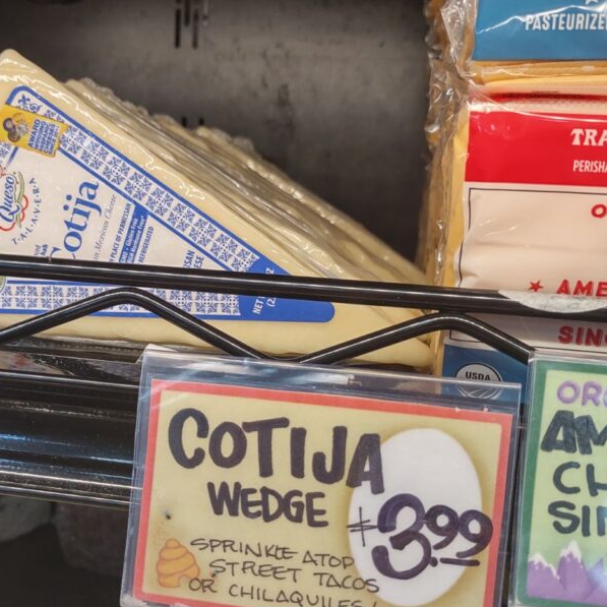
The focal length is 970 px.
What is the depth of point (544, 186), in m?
0.35
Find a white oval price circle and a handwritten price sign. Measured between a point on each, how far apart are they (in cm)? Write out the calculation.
White oval price circle: pixel (431, 488), depth ~ 32.6 cm
Handwritten price sign: pixel (319, 503), depth ~ 33.1 cm
Offset across the image ~ 3.8 cm
Depth offset = 33.1 - 32.6 = 0.5 cm
Total distance = sqrt(offset across the image**2 + depth offset**2) = sqrt(3.8**2 + 0.5**2) = 3.8 cm
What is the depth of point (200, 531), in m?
0.34
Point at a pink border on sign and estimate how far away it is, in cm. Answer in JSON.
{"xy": [343, 405], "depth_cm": 32.7}
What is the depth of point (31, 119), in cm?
42.8
